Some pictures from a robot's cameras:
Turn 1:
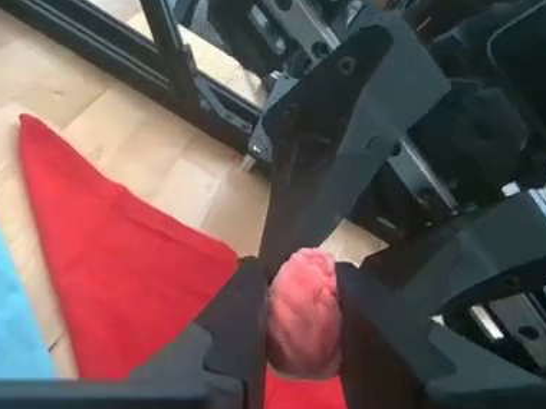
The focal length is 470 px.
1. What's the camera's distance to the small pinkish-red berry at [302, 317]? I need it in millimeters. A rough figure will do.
94 millimetres
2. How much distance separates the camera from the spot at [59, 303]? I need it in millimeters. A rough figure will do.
251 millimetres
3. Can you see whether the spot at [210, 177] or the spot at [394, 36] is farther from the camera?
the spot at [210, 177]
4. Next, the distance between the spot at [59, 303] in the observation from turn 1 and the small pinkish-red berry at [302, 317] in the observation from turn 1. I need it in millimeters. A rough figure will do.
204 millimetres
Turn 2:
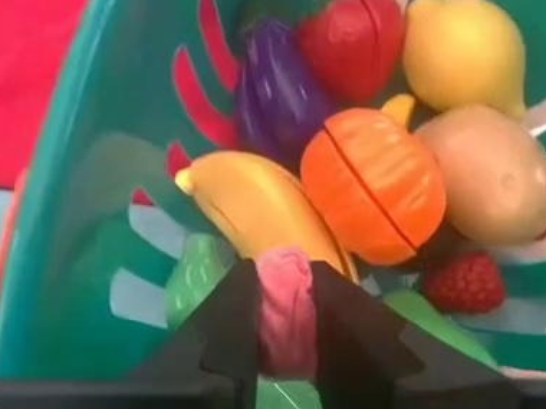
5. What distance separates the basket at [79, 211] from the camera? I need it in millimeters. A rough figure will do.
109 millimetres
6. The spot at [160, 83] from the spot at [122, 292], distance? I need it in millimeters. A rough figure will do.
66 millimetres
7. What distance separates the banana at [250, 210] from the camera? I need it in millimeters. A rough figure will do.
165 millimetres
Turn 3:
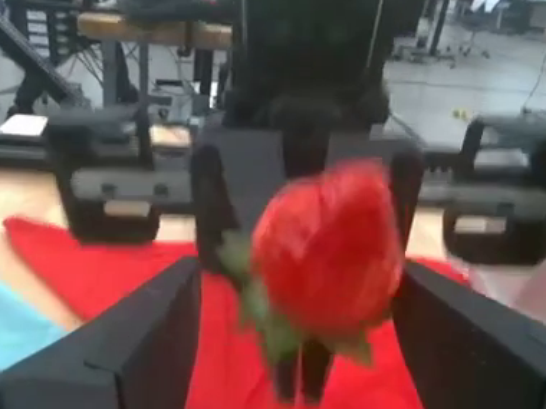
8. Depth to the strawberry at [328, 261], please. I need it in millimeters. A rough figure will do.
92 millimetres
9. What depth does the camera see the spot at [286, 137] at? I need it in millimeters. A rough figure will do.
166 millimetres
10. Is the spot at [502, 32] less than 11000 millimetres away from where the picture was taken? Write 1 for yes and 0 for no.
1
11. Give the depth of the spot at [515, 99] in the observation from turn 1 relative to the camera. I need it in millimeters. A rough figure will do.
153 millimetres
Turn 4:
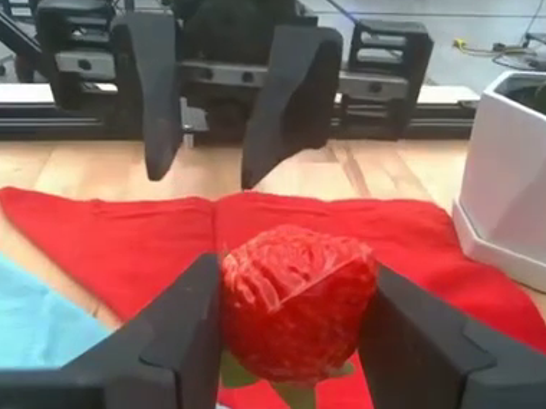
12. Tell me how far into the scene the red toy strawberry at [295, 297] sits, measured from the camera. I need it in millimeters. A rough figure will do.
87 millimetres
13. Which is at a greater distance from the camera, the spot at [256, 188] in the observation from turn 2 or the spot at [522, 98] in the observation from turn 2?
the spot at [522, 98] in the observation from turn 2
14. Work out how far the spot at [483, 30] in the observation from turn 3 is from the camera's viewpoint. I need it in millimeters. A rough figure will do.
5627 millimetres
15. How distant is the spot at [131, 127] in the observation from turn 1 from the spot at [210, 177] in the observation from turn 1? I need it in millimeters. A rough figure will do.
76 millimetres
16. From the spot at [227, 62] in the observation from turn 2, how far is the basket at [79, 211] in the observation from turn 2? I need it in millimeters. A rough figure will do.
109 millimetres
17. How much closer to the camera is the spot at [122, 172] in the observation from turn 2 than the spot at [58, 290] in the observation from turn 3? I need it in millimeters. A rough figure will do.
219 millimetres
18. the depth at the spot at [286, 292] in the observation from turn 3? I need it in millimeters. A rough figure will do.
97 millimetres
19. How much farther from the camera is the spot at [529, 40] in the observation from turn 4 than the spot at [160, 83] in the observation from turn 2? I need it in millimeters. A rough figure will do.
3783 millimetres
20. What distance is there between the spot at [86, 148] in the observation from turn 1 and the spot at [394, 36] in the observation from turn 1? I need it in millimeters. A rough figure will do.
260 millimetres
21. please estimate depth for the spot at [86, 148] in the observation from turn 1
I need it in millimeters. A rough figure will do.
331 millimetres
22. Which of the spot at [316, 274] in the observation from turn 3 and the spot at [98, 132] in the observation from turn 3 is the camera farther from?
the spot at [98, 132] in the observation from turn 3
